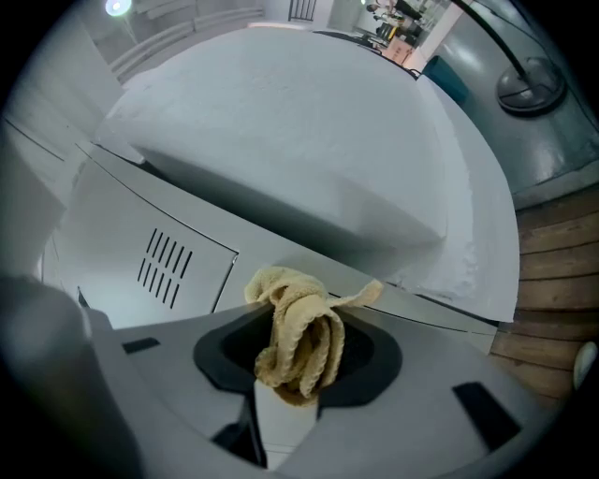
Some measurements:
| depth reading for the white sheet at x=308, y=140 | 105 millimeters |
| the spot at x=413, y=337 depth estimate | 133 millimeters |
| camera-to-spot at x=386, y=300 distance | 135 millimeters |
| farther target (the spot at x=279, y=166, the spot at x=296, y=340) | the spot at x=279, y=166 |
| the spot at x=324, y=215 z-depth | 155 millimeters |
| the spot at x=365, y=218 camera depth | 139 millimeters |
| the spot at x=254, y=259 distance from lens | 127 millimeters |
